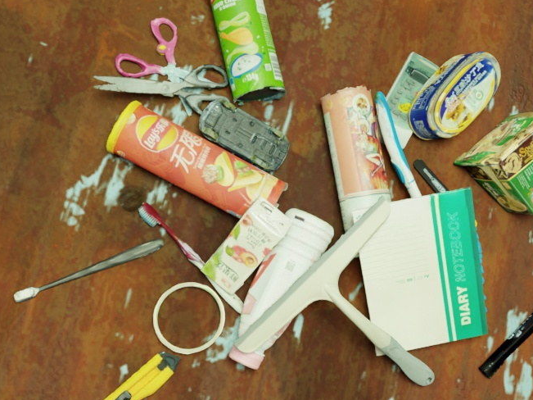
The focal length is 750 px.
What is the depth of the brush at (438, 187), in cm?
98.8
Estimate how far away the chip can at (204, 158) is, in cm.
92.9
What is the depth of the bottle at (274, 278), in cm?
93.0
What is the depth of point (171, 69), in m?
0.959
